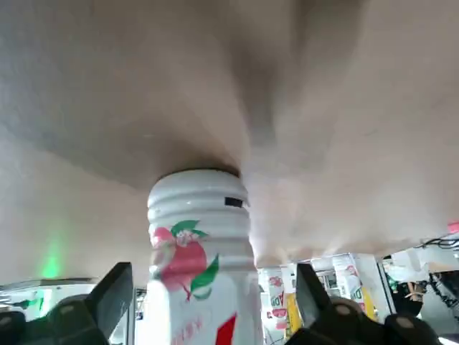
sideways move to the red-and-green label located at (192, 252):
left: 1.1 centimeters
